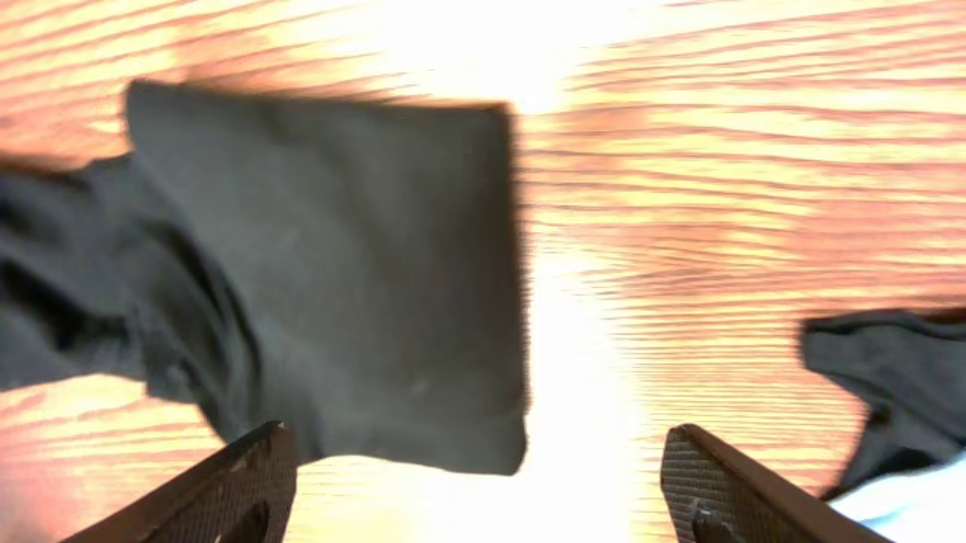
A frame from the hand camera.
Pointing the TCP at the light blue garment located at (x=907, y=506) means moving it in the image down.
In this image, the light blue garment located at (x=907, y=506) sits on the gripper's right.
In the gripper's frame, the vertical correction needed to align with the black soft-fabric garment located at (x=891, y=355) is 4.1 cm down.
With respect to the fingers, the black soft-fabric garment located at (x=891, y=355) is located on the right.
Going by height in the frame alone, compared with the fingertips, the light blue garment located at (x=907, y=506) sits lower.
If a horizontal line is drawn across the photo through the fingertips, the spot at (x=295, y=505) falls below it.
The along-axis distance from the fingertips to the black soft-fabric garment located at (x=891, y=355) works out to 9.3 cm.
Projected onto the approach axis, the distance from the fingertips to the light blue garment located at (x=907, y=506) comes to 8.8 cm.
